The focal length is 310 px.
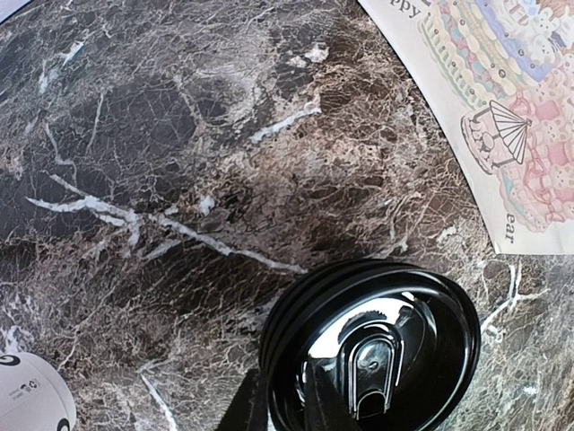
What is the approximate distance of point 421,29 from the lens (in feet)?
0.457

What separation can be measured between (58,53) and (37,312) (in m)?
0.166

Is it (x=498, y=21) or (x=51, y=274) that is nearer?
(x=498, y=21)

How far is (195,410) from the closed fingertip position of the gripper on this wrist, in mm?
87

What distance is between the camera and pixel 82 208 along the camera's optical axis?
144 mm

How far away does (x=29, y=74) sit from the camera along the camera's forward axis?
14.5 centimetres

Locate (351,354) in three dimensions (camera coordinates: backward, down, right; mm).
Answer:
(-101, 49, 26)

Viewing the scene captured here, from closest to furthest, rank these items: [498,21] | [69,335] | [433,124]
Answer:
[498,21]
[69,335]
[433,124]

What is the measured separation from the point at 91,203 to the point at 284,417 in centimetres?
14.0

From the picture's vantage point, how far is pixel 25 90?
0.474ft

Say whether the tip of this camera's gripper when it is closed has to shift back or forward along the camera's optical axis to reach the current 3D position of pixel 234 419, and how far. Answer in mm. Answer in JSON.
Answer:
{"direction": "back", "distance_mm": 30}

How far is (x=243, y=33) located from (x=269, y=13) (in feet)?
0.076

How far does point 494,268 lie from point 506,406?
0.116 m

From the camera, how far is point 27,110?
0.472 ft

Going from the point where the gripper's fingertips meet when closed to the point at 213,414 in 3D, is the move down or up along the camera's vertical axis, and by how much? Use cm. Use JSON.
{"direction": "down", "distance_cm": 5.4}

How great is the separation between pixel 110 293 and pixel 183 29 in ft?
0.519

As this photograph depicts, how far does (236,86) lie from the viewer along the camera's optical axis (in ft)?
0.518

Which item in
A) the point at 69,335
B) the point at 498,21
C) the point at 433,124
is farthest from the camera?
the point at 433,124

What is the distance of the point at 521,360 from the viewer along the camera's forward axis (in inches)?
6.43

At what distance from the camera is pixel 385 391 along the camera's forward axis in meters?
0.106

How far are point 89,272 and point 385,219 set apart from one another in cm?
16.3

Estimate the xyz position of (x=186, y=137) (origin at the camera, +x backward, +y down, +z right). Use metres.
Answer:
(-0.153, -0.041, -0.049)

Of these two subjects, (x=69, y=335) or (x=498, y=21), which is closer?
(x=498, y=21)

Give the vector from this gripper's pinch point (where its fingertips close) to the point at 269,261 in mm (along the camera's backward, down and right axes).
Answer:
(-60, -32, -7)

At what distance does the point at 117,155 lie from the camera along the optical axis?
0.487ft

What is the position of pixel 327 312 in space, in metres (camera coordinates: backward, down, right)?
(-0.091, 0.029, 0.015)
